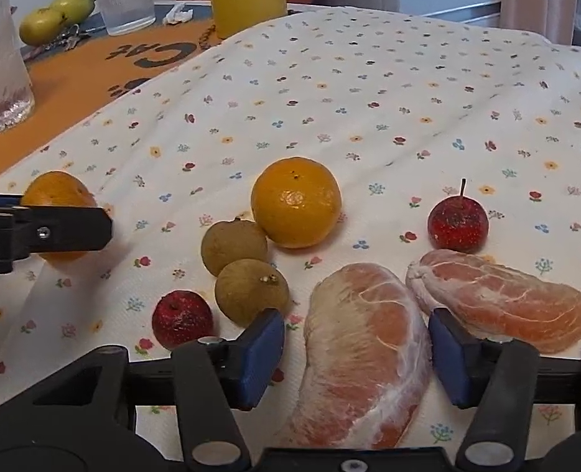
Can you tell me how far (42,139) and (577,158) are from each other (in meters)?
0.395

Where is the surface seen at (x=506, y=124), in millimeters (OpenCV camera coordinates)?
(129, -67, 252)

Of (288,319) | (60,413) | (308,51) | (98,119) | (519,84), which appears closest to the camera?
(60,413)

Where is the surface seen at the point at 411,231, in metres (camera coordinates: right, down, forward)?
(0.054, -0.002, 0.205)

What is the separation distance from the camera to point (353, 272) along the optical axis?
155 mm

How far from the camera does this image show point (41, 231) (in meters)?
0.165

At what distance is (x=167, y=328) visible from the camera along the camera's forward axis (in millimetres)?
166

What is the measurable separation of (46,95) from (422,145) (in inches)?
15.44

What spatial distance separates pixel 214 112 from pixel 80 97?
18.0cm

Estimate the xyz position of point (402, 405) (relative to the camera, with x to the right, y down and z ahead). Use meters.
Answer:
(0.028, 0.044, 0.112)

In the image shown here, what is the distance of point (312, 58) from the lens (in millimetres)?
365

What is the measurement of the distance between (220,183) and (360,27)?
0.264 metres

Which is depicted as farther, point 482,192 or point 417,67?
point 417,67

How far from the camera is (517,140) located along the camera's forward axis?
0.246 meters

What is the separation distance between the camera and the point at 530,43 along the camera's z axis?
35.4cm

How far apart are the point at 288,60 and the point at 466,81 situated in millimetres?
150

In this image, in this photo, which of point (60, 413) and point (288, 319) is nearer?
point (60, 413)

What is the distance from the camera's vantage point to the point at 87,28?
2.032 ft

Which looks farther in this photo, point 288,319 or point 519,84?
point 519,84

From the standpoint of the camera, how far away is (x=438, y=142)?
0.242 m

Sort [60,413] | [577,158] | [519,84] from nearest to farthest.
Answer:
[60,413]
[577,158]
[519,84]

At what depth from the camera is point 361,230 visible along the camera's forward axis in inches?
8.25

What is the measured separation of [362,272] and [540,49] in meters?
0.297
